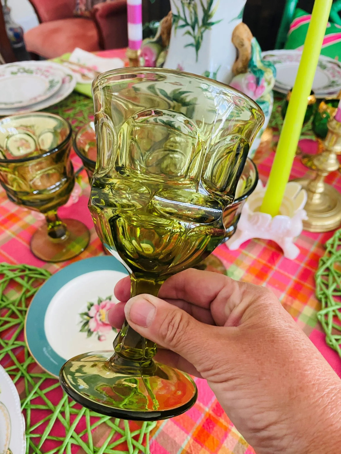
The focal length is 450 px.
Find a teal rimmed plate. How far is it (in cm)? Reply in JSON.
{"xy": [72, 312], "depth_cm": 29.9}
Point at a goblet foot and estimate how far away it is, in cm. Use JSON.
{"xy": [127, 387], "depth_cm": 24.0}
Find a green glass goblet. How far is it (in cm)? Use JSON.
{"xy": [157, 214], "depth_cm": 20.1}
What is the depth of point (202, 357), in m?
0.224
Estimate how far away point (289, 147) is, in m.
0.301
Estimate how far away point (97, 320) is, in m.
0.296
